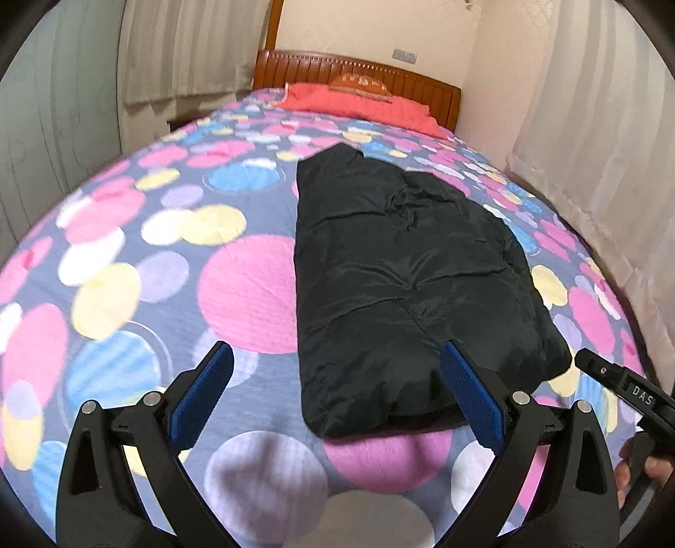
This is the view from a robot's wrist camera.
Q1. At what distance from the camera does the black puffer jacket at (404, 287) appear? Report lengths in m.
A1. ~0.180 m

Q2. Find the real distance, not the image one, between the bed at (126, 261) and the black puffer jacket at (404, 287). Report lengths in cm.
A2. ~32.3 cm

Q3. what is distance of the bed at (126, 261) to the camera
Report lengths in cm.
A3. ~24.4 cm

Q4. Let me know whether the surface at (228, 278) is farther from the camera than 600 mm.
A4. no

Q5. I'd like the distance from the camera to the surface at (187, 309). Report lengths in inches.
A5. ~9.0 in

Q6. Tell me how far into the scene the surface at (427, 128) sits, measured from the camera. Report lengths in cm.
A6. ~121.1 cm

